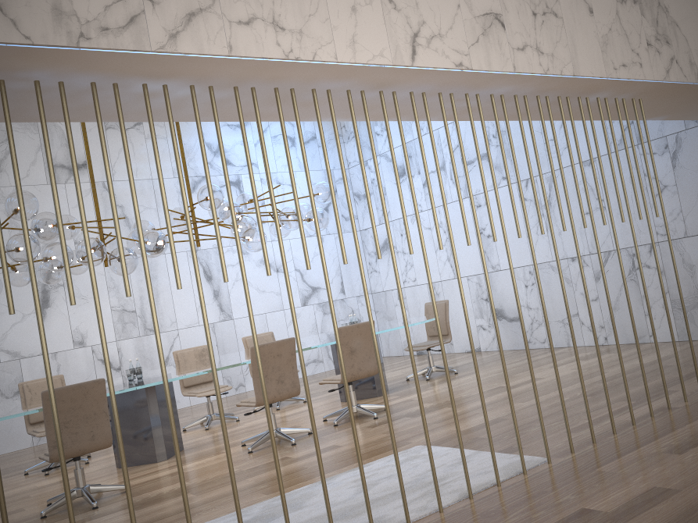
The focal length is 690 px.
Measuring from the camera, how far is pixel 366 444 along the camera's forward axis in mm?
5999

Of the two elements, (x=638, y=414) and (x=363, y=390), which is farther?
(x=363, y=390)

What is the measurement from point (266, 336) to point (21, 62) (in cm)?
706

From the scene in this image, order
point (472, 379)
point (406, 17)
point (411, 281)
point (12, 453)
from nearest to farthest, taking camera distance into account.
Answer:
point (406, 17), point (472, 379), point (12, 453), point (411, 281)

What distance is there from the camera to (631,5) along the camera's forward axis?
5.32 meters

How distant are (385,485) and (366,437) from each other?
1739mm

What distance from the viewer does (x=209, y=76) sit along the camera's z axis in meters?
3.46

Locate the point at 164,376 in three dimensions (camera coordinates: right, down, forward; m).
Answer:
(-0.83, 0.52, 3.11)

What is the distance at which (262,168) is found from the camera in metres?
12.5

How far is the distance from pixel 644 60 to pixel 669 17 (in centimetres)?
63

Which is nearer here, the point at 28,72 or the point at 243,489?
the point at 28,72

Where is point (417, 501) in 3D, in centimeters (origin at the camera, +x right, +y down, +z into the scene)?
(41, 142, 410)

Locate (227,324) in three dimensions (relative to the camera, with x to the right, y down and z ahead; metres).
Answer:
(-2.06, 1.06, 11.69)

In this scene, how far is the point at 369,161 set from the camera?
515 inches

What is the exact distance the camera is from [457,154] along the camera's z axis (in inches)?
442

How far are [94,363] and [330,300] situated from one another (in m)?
7.79

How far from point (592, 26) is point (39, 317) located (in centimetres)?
416

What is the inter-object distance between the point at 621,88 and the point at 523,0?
1351 mm

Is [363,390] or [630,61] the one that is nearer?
[630,61]

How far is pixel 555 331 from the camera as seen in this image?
1009 centimetres

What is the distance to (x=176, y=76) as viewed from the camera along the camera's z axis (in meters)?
3.38

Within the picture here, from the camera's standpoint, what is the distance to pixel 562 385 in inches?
280

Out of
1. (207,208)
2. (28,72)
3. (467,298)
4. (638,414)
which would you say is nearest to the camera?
(28,72)
